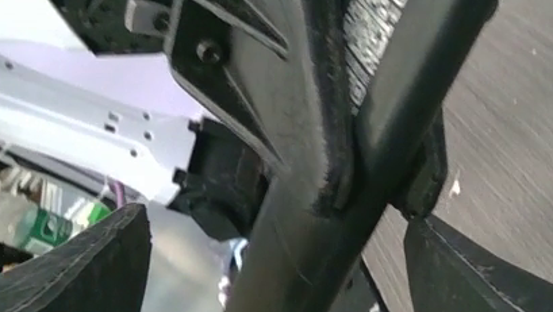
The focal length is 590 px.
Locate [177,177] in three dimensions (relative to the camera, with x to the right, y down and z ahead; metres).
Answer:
(-0.078, 0.017, 0.464)

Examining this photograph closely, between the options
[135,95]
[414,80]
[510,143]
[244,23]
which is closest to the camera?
[414,80]

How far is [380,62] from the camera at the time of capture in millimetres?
107

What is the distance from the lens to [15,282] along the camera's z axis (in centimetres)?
9.2

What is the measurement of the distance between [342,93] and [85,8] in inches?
8.34

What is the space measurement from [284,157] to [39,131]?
361mm

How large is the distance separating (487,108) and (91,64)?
0.52 m

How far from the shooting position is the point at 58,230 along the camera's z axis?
815 millimetres

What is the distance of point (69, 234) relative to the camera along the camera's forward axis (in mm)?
819

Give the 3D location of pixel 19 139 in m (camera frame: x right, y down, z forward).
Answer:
(-0.193, -0.012, 0.443)

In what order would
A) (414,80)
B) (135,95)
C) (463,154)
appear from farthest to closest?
(135,95) > (463,154) > (414,80)

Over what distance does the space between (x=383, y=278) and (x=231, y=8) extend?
0.36 m

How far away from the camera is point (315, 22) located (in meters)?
0.12

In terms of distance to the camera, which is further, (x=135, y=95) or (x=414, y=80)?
(x=135, y=95)

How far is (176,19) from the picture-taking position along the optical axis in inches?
6.44

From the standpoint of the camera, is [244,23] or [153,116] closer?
[244,23]

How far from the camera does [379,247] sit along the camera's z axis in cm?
49.1

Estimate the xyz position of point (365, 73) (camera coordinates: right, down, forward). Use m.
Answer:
(0.017, -0.016, 0.112)

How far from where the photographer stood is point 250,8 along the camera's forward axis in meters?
0.15

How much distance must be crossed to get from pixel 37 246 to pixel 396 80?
2.563 ft

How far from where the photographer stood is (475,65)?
506 mm

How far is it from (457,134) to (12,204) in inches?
23.21
